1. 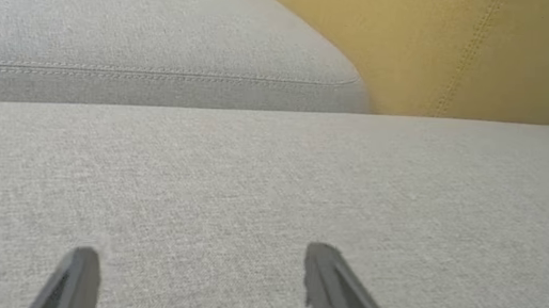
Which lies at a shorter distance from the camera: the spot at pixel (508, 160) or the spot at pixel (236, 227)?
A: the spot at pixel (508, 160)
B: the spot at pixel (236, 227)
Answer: B
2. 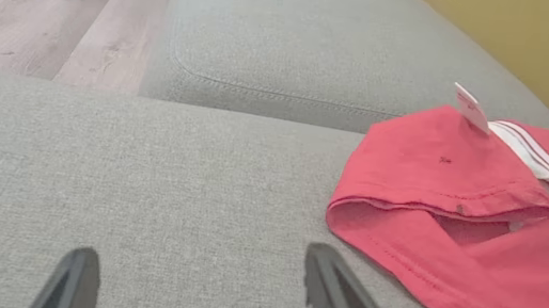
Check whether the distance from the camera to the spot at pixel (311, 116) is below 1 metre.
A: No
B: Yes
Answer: B
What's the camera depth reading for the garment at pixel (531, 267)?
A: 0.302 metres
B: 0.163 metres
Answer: A
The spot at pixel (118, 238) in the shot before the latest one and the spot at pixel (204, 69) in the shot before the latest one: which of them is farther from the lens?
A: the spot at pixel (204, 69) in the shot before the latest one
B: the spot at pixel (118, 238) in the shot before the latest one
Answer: A
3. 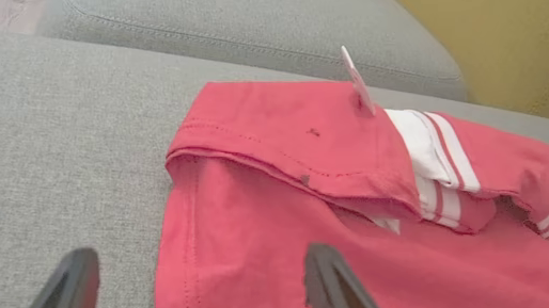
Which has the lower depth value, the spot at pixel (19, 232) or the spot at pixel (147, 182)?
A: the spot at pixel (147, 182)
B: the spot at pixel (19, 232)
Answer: B
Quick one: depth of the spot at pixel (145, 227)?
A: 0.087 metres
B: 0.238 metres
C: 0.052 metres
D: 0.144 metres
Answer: B
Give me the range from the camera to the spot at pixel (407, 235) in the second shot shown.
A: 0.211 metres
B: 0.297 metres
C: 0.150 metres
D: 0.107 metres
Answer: B
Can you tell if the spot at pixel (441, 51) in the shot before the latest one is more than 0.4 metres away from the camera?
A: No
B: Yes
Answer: B
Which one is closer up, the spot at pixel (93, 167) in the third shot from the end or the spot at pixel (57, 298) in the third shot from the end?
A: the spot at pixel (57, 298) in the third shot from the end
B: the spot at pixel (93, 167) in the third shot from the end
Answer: A
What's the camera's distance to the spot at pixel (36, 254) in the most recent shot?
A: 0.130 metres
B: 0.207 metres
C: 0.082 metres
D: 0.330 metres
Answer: B
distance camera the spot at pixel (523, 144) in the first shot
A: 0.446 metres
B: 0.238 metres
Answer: A
